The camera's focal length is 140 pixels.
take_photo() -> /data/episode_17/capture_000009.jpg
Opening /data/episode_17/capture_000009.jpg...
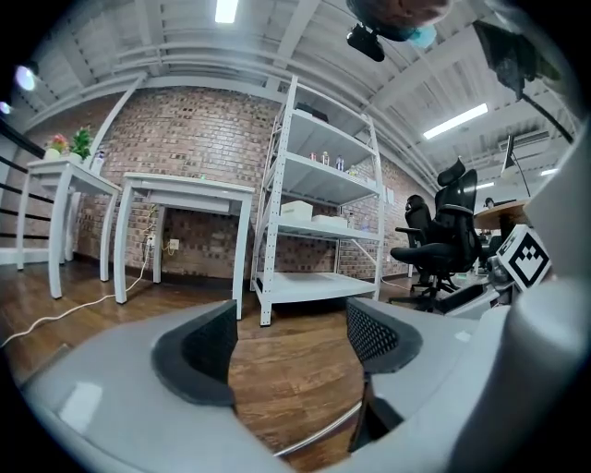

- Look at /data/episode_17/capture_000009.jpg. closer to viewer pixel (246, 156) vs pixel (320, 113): pixel (320, 113)
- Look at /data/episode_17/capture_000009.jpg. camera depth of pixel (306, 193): 1.43 meters
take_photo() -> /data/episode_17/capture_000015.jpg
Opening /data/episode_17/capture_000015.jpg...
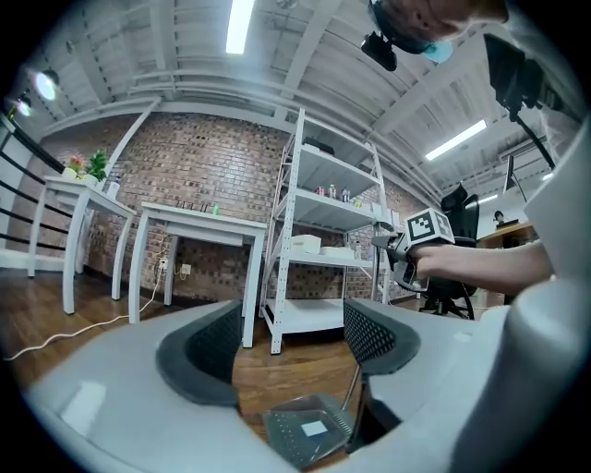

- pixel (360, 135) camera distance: 1.84 meters
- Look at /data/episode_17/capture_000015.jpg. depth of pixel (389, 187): 2.43 meters
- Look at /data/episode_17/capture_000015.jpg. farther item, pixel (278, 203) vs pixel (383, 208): pixel (278, 203)
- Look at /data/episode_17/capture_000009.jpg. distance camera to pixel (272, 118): 1.43 meters
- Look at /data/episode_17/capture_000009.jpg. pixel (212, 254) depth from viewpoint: 1.13 meters
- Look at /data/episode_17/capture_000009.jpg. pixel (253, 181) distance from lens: 1.32 meters
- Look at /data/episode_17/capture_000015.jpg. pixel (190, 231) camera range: 0.72 meters
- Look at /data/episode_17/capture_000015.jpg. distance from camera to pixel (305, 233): 1.56 meters
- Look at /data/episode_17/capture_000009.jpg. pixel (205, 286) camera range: 1.08 meters
